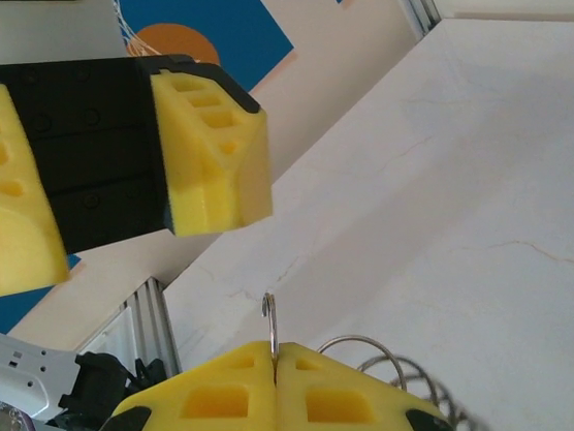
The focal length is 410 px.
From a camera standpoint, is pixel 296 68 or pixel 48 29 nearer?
pixel 48 29

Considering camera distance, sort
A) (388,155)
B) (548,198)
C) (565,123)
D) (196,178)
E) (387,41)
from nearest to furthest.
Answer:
(196,178) → (548,198) → (565,123) → (388,155) → (387,41)

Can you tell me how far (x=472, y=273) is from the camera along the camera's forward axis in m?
0.407

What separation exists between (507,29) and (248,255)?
1.686 ft

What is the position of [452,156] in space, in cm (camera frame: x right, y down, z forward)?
(20.8, -7.4, 51.5)

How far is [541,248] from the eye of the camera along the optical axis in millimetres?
382

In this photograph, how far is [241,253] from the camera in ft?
2.172

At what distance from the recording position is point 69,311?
2.465ft

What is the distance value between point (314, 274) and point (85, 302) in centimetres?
48.3

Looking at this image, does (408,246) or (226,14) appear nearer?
(408,246)

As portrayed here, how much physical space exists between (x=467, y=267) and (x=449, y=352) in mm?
90

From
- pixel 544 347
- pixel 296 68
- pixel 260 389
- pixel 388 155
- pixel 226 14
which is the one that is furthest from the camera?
pixel 296 68

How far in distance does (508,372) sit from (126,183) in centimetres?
33.5

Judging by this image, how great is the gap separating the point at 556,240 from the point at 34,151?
0.416 metres

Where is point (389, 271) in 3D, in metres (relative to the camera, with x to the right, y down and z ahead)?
(0.117, 0.064, 0.467)

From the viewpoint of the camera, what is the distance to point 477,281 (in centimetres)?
39.8

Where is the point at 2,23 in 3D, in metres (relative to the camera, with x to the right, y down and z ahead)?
(-0.089, -0.060, 0.123)

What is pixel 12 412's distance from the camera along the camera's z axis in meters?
0.780

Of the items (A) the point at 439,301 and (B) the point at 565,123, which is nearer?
(A) the point at 439,301

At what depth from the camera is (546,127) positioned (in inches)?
18.06

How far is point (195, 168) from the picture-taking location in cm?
11.4

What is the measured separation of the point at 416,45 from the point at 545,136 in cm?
35.0

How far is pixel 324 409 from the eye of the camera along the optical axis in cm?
7.2
